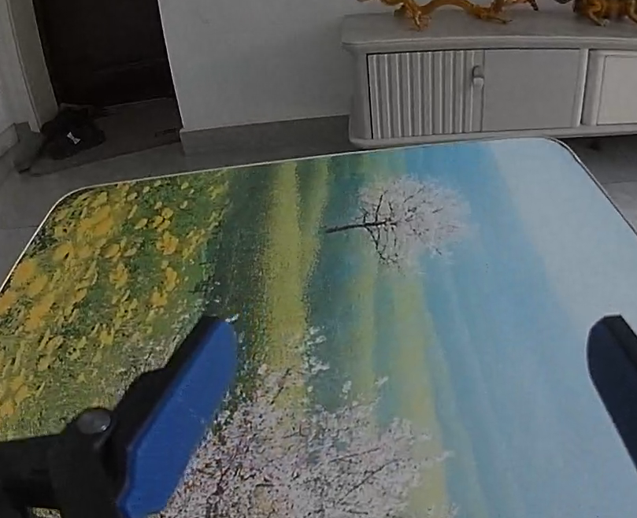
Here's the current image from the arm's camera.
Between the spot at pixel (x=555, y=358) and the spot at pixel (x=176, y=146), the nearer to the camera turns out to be the spot at pixel (x=555, y=358).
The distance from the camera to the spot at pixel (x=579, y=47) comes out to 100.6 cm.
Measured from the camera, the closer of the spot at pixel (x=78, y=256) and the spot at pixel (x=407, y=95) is the spot at pixel (x=78, y=256).
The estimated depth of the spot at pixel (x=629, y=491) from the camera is 19.2 cm.
